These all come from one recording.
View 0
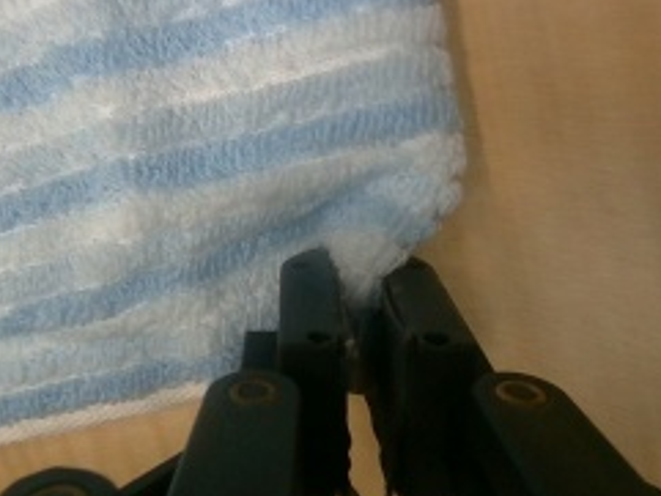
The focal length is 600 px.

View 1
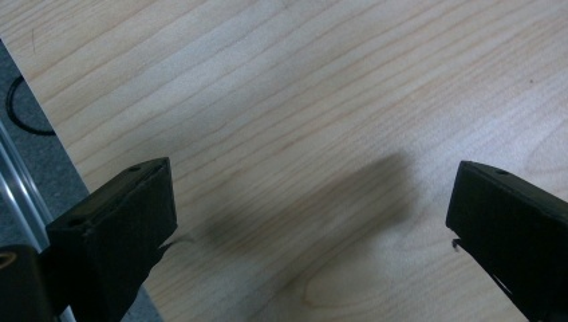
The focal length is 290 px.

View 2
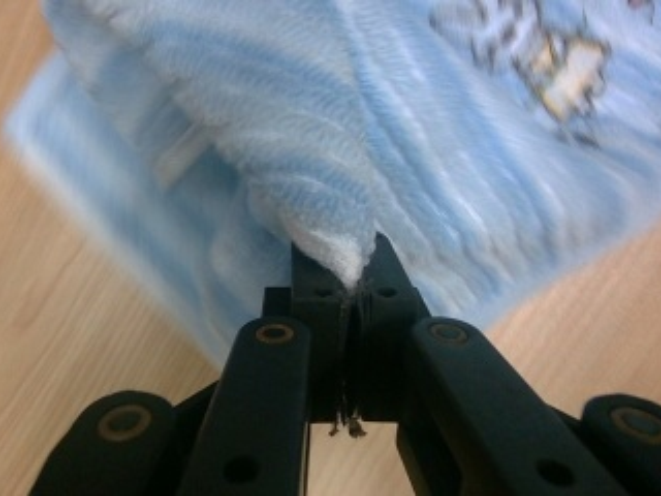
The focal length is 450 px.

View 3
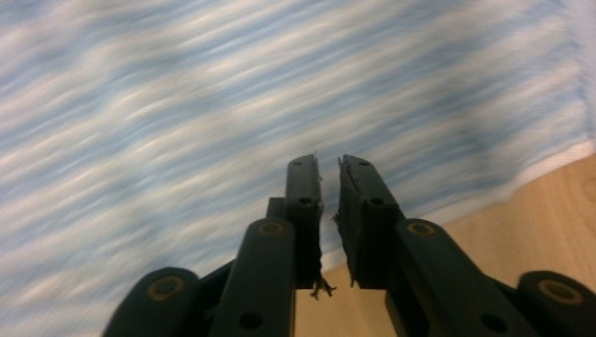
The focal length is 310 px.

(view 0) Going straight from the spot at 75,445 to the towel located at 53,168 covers 2 inches.
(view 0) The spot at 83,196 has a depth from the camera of 3 inches.
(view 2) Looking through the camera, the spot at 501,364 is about 3 inches away.
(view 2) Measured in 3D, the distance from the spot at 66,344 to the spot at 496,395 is 6 inches.
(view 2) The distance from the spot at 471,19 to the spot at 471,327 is 4 inches.
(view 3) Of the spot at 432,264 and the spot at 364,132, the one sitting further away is the spot at 364,132.
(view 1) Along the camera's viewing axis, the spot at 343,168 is 5 inches out.
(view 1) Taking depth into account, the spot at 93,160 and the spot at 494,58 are 7 inches apart.
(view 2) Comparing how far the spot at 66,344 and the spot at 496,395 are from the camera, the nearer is the spot at 496,395.
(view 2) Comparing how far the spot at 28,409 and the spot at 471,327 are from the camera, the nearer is the spot at 471,327.
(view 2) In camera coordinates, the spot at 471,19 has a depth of 6 inches.
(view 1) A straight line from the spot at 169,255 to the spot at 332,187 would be 3 inches long.
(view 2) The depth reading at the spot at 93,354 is 7 inches.
